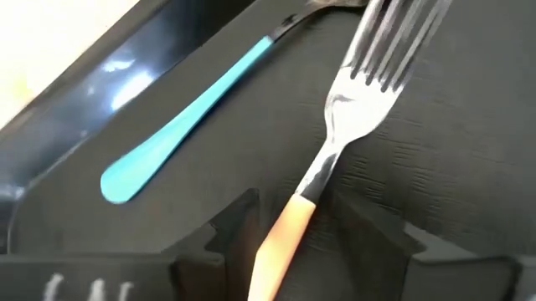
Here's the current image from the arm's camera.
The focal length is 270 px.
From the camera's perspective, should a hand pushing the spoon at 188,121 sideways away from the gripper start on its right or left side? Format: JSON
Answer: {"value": "right"}
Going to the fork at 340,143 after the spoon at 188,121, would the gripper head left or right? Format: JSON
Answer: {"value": "right"}
